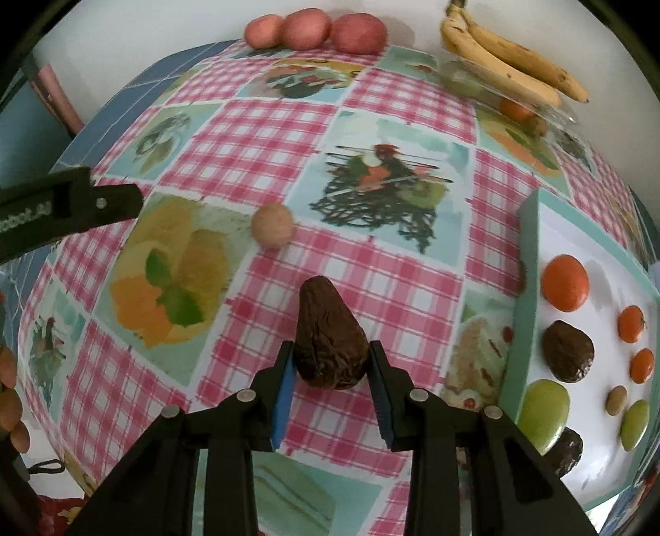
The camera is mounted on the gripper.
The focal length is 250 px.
1. Which object has the greater depth, pixel (152, 116) or pixel (203, 400)?
Pixel (152, 116).
2. Which object has the greater depth, pixel (335, 155) or pixel (445, 414)?
Pixel (335, 155).
3. Which object has the greater depth, pixel (417, 283) or pixel (308, 352)?
Pixel (417, 283).
4. Using depth, how far is pixel (335, 155) from pixel (203, 400) in centimetres?
About 18.4 centimeters.
5. camera to pixel (170, 246) distance pls
In centimetres, please.
About 15.1 centimeters.
6. I'd like to know the distance between pixel (152, 116) and pixel (170, 246). In centimetres, please.
About 23.5 centimeters.
7. Give an estimate of the distance between pixel (445, 414) and pixel (417, 283). In centimetres, please.
About 8.5 centimeters.
